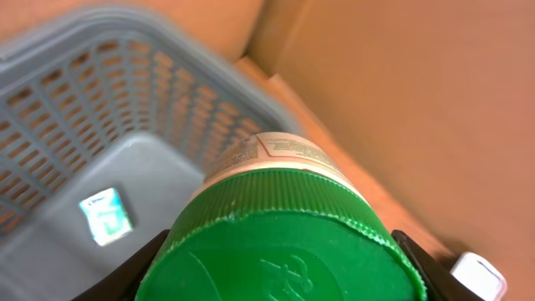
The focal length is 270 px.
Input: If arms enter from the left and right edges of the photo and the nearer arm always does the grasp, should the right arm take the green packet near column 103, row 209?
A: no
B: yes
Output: A
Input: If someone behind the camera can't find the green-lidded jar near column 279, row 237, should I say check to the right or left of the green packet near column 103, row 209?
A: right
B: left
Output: A
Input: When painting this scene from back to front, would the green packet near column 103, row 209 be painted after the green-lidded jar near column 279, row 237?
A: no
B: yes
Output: A
